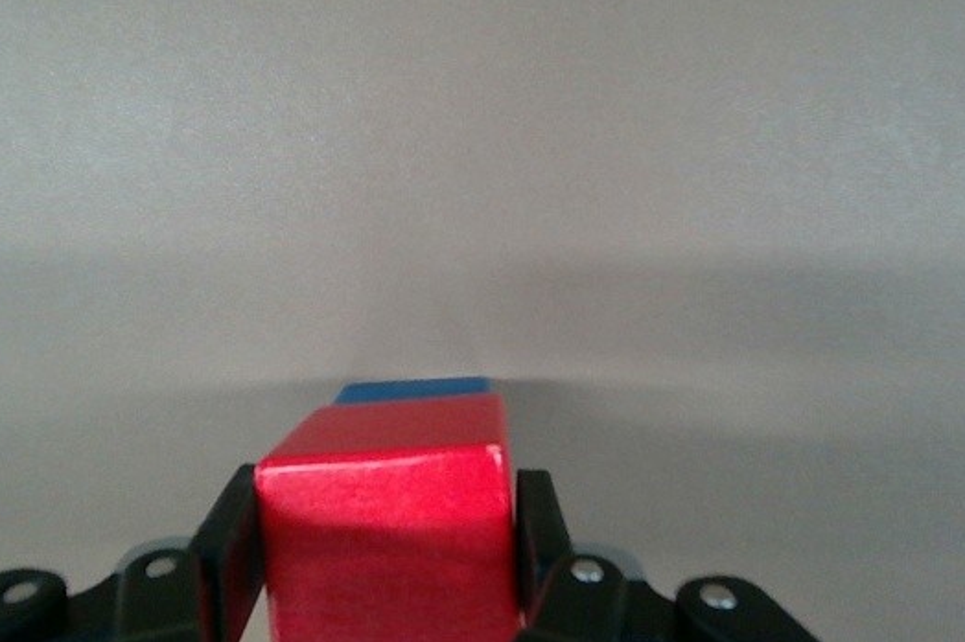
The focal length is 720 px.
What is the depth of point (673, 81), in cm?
22.3
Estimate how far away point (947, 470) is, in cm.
22.8
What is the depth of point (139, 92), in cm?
23.0
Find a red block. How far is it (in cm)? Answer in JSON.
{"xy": [387, 495], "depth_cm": 14.0}
